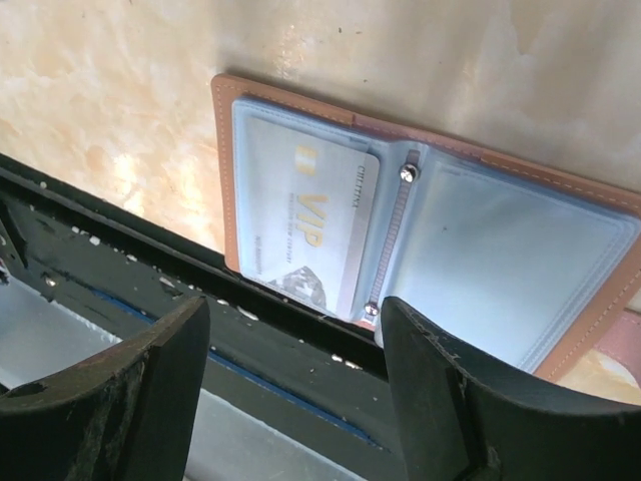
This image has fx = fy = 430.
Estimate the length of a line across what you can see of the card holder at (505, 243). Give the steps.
Actual size ≈ 16.0 cm
Edge pixels: (222, 185), (626, 301)
Size in the image = √((626 - 222)² + (301 - 185)²) = 420 px
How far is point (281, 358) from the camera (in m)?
0.27
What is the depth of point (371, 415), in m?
0.26
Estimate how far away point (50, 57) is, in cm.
20.8
